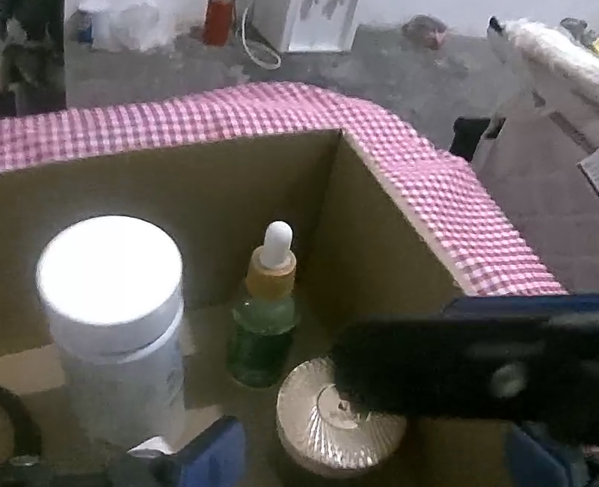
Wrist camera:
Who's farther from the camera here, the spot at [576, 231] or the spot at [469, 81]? the spot at [469, 81]
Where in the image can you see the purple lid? I can't spot any purple lid.
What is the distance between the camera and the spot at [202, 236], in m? about 0.276 m
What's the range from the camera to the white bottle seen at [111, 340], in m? about 0.176 m
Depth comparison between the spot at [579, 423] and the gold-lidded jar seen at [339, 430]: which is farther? the gold-lidded jar seen at [339, 430]
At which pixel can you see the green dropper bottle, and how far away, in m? [265, 310], 0.243 m
